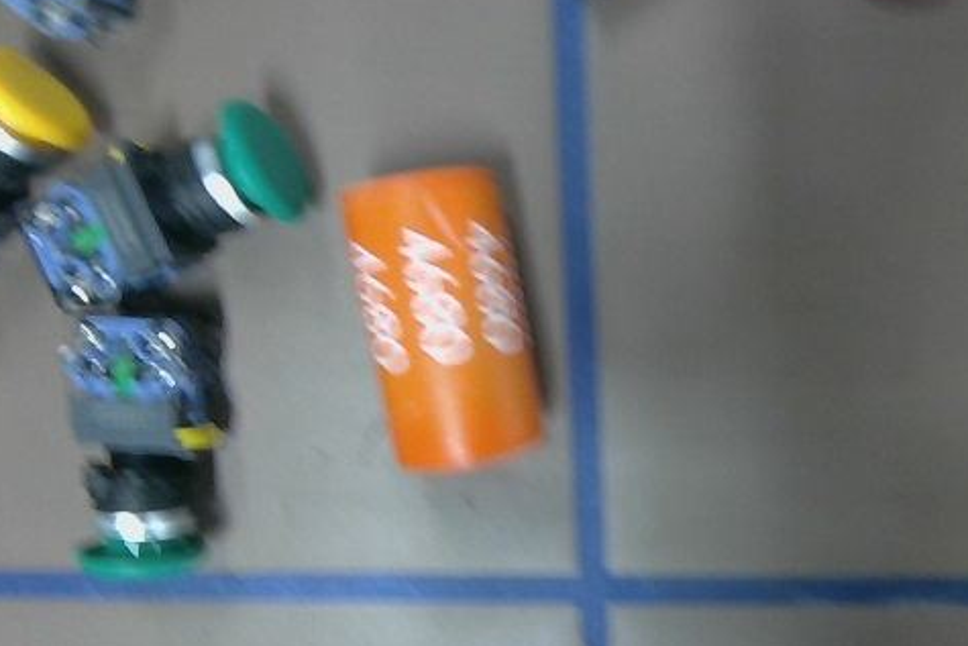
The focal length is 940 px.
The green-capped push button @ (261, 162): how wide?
3.7 cm.

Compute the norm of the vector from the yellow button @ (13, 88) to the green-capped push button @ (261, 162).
7.6 cm.

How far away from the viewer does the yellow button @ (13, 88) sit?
27.4 cm.

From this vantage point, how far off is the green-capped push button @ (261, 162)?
27.3 cm.

